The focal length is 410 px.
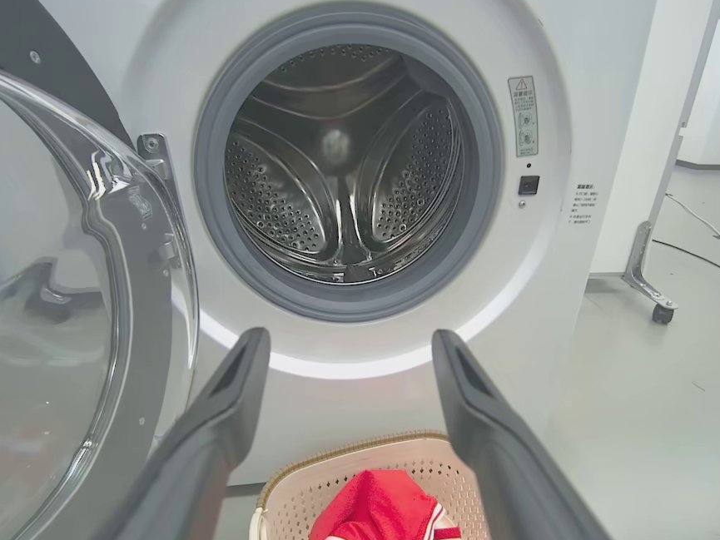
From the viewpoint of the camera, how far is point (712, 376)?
0.847m

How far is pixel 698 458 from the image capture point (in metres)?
0.646

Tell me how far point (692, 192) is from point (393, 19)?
2661 millimetres

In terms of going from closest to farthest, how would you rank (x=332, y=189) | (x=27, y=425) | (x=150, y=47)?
(x=27, y=425) → (x=150, y=47) → (x=332, y=189)

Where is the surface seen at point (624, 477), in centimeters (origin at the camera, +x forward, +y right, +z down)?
(61.4, 41.9, 32.8)

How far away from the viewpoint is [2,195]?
23.3cm

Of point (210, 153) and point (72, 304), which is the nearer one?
point (72, 304)

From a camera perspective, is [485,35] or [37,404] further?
[485,35]

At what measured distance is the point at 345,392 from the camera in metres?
0.511

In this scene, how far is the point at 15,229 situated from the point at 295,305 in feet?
0.904

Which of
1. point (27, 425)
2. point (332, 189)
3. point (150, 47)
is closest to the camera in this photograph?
point (27, 425)

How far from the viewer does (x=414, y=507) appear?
0.448m

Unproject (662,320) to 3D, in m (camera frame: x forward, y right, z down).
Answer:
(1.042, 0.784, 0.133)

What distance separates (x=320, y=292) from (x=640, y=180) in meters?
0.974

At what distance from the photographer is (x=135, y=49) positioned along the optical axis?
13.83 inches

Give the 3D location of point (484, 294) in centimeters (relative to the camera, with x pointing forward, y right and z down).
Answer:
(49.7, 15.2, 3.1)

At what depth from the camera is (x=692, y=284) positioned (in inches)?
49.47

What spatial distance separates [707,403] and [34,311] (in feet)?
3.455

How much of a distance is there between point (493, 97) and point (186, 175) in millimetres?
312

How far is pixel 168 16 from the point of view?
351mm

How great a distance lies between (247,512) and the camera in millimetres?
553

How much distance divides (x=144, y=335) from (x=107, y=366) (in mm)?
34

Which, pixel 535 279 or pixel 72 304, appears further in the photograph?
pixel 535 279
